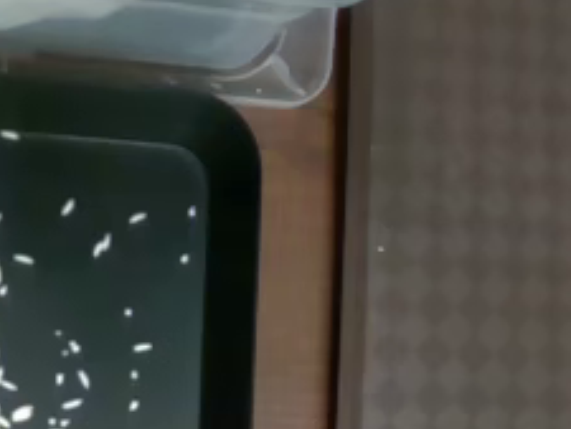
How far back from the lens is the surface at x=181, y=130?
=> 301 millimetres
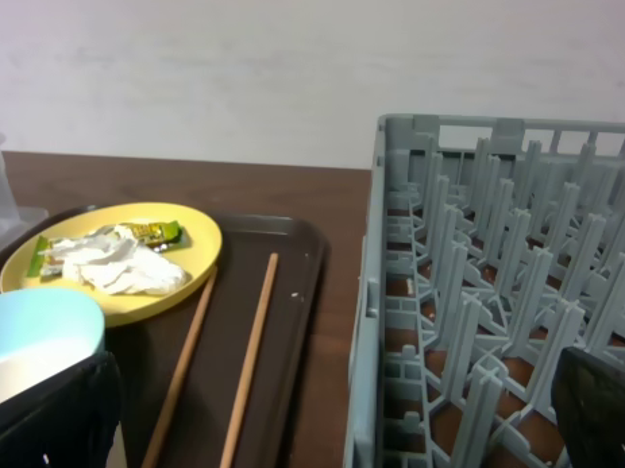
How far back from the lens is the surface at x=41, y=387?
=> 80 millimetres
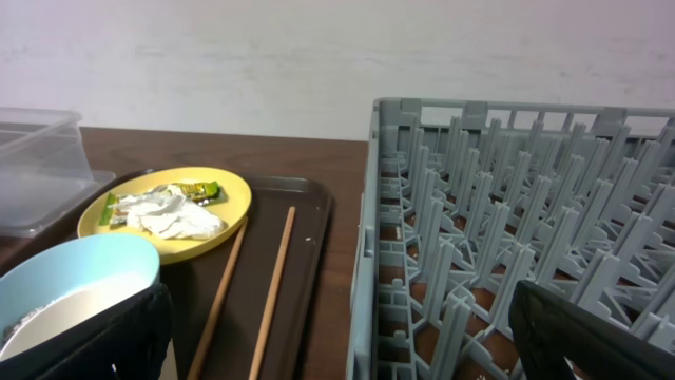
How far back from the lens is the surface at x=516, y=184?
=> 380 millimetres
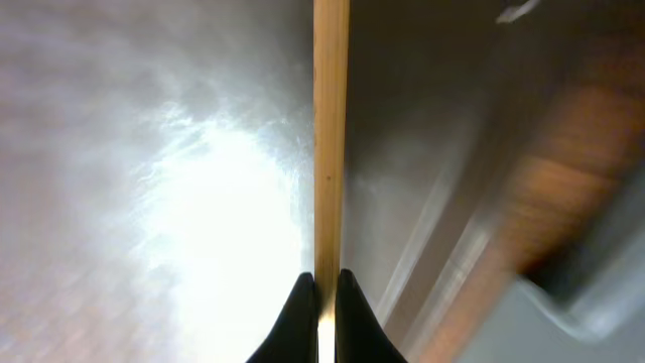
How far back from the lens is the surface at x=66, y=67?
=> 106 millimetres
